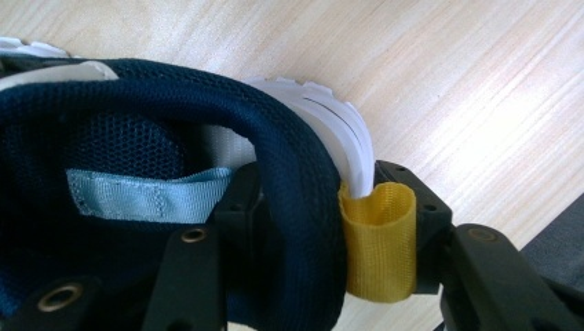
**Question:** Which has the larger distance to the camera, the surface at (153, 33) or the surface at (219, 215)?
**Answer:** surface at (153, 33)

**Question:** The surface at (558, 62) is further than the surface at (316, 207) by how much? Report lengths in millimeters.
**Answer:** 100

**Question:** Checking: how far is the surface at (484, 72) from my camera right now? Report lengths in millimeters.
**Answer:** 160

